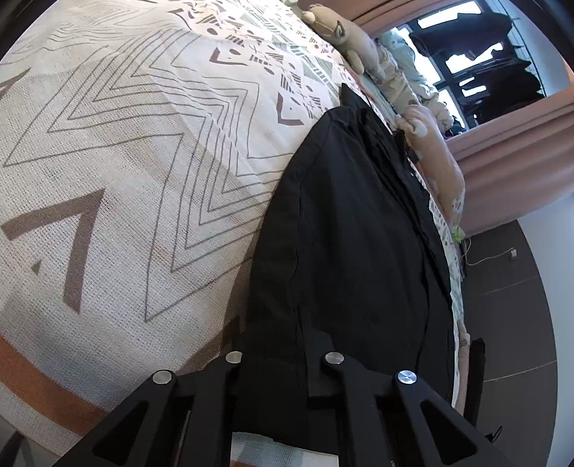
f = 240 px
(1) how far away is the spot at column 225, row 136 from the camera in this shot
A. 52 centimetres B. 26 centimetres C. 104 centimetres D. 13 centimetres
Solution: D
(2) Give the depth of the spot at column 409, row 268 relative to the camera.
A. 27 centimetres B. 8 centimetres C. 12 centimetres D. 18 centimetres
Solution: A
(3) Depth of the spot at column 207, row 107 from the viewer?
A. 7 centimetres B. 12 centimetres
Solution: B
(4) Report the point-to-point distance between the spot at column 137, row 310 and the spot at column 409, row 268.
A. 14 centimetres B. 29 centimetres
Solution: B
(5) Between the spot at column 164, row 356 and the spot at column 198, row 311, how far is it, in cm? No need to be exact.
Solution: 2 centimetres.
(6) How much distance separates the camera from the spot at column 164, row 356?
A. 11 centimetres B. 7 centimetres C. 18 centimetres D. 28 centimetres
Solution: B
(7) What's farther from the viewpoint: the spot at column 151, row 182 or the spot at column 137, row 310?
A. the spot at column 151, row 182 B. the spot at column 137, row 310
Solution: A
(8) In this photo, does the spot at column 198, row 311 lie less than 3.9 centimetres from the point the shot was taken from?
A. No B. Yes
Solution: A
